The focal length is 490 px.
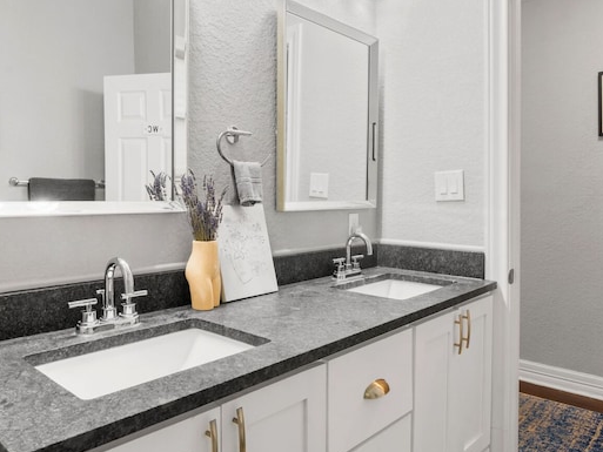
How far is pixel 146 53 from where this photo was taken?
1363mm

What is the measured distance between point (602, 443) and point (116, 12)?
2646 millimetres

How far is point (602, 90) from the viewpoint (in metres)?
2.70

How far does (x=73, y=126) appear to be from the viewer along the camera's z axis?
122 centimetres

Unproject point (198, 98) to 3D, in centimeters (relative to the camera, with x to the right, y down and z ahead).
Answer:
(-32, -39, 150)

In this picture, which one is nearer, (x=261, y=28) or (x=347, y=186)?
(x=261, y=28)

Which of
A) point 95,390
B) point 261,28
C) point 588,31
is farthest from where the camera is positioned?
point 588,31

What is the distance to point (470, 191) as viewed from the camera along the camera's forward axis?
1.93m

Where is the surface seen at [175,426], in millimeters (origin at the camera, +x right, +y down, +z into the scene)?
(-204, 326, 800)

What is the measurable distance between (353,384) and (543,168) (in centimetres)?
235

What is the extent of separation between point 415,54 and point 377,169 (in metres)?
0.51

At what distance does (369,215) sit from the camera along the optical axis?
218 centimetres

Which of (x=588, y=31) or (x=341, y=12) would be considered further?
(x=588, y=31)

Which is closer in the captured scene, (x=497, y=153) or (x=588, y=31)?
(x=497, y=153)

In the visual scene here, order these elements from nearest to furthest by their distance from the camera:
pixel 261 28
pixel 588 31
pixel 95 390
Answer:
1. pixel 95 390
2. pixel 261 28
3. pixel 588 31

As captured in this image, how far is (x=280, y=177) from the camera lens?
1.76 meters

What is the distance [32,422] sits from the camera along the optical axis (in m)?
0.71

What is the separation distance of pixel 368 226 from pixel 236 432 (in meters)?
1.40

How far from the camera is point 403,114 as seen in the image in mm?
2123

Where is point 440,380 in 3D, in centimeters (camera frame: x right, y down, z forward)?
(43, 48, 151)

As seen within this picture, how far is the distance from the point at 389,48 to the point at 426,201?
2.30ft

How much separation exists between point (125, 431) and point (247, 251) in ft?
2.92

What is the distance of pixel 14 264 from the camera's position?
1138 millimetres
